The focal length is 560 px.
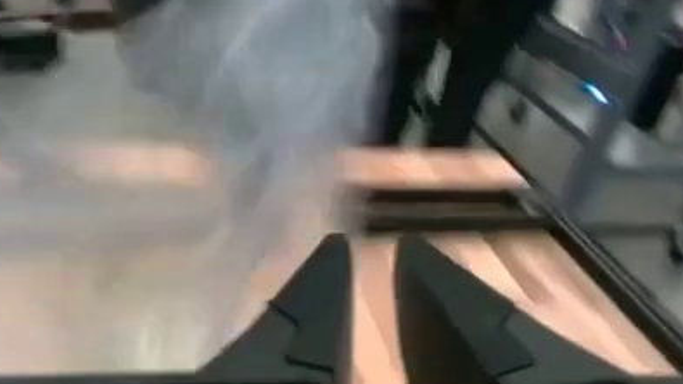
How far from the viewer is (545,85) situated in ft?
7.25

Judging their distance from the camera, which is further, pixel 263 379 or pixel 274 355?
pixel 274 355

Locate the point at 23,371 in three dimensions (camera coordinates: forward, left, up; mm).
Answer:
(399, 225, -126)

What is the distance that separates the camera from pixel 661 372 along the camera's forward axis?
1.699 feet

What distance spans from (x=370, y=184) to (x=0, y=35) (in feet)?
1.76

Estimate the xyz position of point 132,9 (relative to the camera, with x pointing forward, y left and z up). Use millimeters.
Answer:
(145, 55, 48)

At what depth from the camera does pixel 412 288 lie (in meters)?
0.10

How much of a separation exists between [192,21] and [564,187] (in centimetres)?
177.9

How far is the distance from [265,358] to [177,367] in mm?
396

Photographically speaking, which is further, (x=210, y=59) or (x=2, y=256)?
(x=2, y=256)

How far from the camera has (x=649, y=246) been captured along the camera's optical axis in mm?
2104

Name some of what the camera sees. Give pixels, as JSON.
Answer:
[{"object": "blurred bag", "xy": [274, 21]}]

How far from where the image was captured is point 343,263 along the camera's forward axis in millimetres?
91

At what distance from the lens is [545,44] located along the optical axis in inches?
71.19

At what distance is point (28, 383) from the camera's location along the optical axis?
36 millimetres

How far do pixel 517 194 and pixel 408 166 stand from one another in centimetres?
14.5

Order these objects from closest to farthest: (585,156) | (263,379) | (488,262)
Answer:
(263,379) → (488,262) → (585,156)

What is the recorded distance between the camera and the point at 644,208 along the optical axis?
2.29 meters
